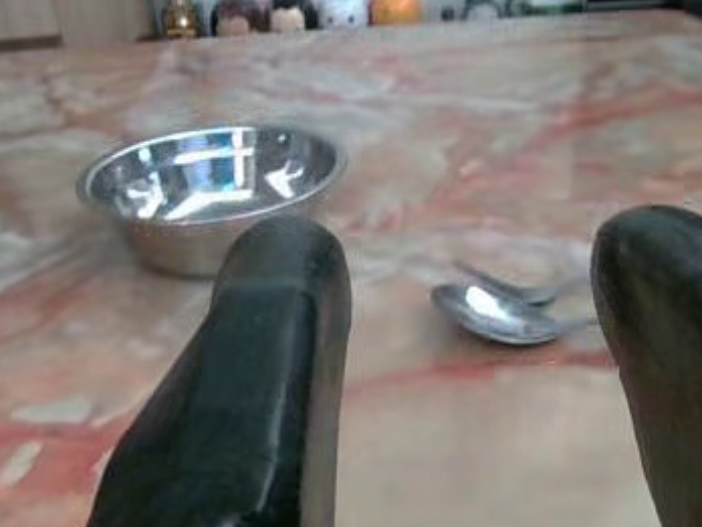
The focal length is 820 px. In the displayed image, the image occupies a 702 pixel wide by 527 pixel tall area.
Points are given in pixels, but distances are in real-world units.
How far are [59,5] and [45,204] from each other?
0.639m

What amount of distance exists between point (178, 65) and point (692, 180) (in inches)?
22.45

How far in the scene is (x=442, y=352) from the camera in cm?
36.4

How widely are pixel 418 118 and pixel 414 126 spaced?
2.4 centimetres

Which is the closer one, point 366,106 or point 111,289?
point 111,289

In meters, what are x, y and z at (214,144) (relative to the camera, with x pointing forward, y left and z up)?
(0.502, 0.084, 0.073)

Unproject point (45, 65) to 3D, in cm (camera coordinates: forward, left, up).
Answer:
(91.5, 34.5, 22.2)

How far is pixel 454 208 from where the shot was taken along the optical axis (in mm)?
501

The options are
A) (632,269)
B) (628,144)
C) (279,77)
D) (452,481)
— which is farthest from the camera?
(279,77)

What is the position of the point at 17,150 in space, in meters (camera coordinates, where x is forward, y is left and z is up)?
(0.665, 0.273, 0.092)

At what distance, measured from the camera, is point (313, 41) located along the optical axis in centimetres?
94.4

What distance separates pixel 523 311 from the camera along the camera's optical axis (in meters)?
0.364

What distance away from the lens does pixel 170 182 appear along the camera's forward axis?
19.23 inches

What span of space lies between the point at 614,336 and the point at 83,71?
34.32 inches

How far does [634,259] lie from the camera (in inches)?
3.59

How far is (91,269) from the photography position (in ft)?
1.503

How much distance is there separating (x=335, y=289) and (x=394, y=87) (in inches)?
27.28

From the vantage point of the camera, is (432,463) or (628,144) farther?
(628,144)

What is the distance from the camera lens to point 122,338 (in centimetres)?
39.3

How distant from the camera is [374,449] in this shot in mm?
311

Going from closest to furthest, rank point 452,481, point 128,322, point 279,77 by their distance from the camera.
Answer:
point 452,481
point 128,322
point 279,77

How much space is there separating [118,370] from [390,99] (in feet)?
1.406

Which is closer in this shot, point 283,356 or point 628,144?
point 283,356
